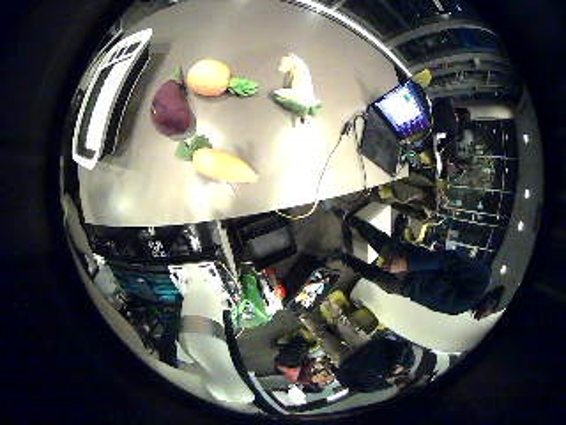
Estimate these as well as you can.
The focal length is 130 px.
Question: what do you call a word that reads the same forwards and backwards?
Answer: a palindrome

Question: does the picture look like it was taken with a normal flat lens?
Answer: no, it has strong circular fisheye distortion

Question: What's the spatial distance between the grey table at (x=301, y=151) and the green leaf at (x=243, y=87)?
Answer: 0.244 m

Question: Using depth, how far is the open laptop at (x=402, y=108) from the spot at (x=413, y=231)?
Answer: 3.410 m

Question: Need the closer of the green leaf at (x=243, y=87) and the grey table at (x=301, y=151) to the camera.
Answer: the green leaf

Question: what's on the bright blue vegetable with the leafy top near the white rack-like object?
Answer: it's dark purple, not bright blue

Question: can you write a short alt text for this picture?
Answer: a fisheye view of a table with fruit and vegetable shapes and a laptop, with people in the room behind.

